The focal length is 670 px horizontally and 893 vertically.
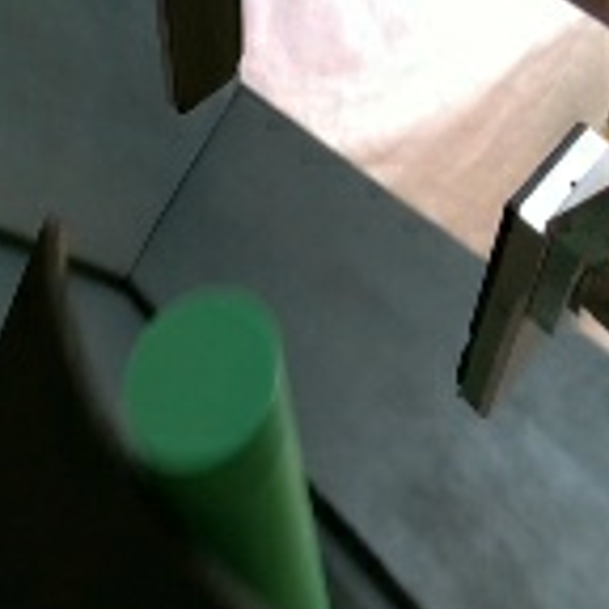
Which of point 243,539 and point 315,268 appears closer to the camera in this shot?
point 243,539

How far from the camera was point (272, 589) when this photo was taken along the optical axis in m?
0.152

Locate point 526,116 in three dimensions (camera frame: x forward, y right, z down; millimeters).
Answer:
(561, 185, -117)

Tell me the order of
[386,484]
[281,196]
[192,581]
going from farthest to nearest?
1. [281,196]
2. [386,484]
3. [192,581]

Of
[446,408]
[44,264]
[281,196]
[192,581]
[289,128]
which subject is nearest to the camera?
[192,581]

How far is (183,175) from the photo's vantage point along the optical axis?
52.9cm

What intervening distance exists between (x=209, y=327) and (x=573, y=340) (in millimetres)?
350

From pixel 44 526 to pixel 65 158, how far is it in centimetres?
31.8

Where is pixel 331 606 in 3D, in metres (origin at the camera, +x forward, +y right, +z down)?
(0.208, 0.009, 0.072)

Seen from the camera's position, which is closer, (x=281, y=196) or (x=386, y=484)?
(x=386, y=484)

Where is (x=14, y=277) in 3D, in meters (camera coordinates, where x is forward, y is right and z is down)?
(0.360, -0.159, -0.011)

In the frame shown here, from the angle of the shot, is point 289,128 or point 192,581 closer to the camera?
point 192,581

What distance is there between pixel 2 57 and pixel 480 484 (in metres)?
0.335

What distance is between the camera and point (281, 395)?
13.1 centimetres

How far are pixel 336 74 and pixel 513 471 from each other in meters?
0.391

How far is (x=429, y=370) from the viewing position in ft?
1.352

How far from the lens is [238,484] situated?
0.415 ft

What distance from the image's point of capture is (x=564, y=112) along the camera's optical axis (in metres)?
0.547

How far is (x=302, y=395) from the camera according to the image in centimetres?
40.0

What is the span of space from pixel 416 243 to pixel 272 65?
30.4 cm

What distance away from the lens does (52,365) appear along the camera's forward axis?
0.148m

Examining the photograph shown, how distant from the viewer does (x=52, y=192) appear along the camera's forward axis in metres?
0.412
